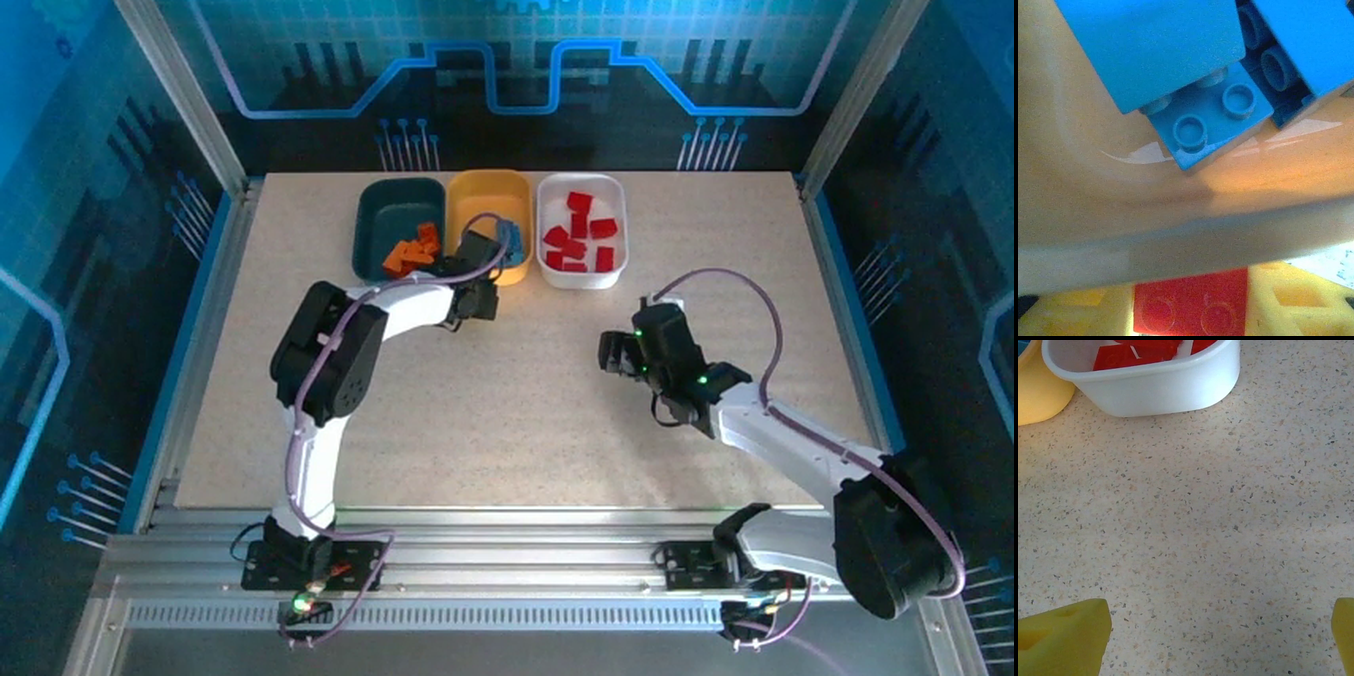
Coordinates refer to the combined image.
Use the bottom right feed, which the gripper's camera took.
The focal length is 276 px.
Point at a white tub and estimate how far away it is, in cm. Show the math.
Pixel: (1166, 392)
Opposite edges: (1061, 378), (1237, 378)
Apparent size = 1237 − 1061 = 176 px
True size ≈ 13.9 cm
Depth = focal length × true size / apparent size = 276 × 13.9 / 176 = 21.8 cm
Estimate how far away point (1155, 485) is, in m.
0.23
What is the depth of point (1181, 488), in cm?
22.7
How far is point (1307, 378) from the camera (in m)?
0.24
